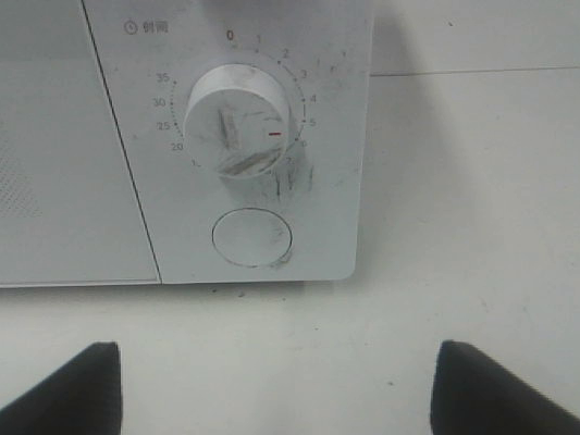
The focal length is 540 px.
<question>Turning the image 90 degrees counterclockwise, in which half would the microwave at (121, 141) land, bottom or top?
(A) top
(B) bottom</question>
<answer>(B) bottom</answer>
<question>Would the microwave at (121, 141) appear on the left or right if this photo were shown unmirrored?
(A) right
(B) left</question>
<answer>(B) left</answer>
